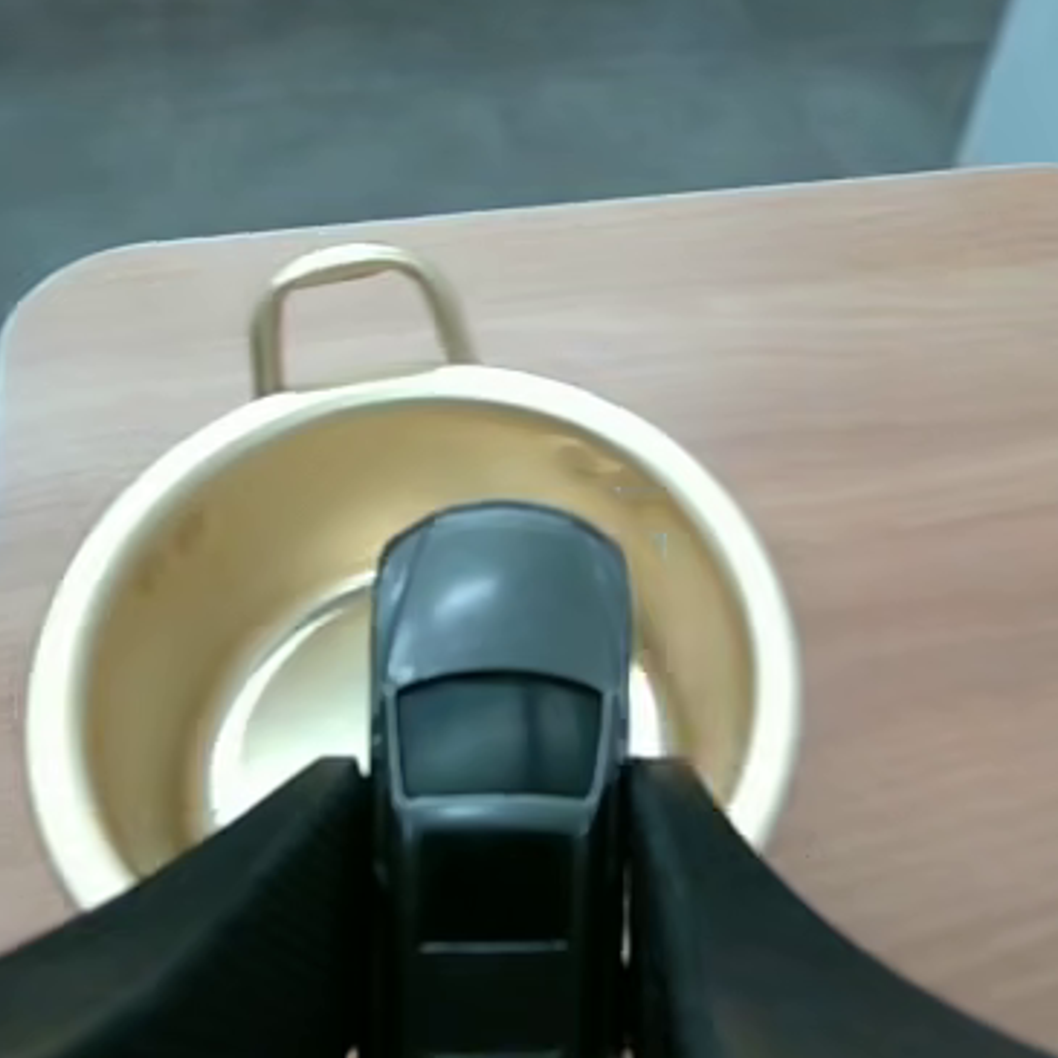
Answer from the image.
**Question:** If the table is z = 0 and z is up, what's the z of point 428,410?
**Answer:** About 0.075m

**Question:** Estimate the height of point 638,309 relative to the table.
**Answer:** About 0.000m

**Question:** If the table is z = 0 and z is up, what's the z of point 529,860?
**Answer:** About 0.204m

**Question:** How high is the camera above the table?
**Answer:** About 0.306m

